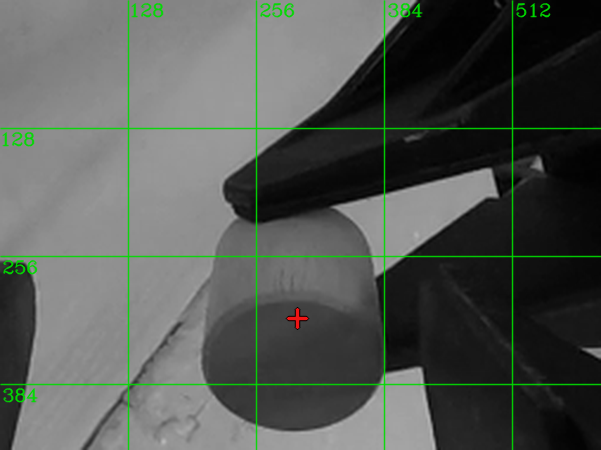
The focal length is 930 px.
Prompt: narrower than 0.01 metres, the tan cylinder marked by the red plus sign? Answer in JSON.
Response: {"estimate": false}

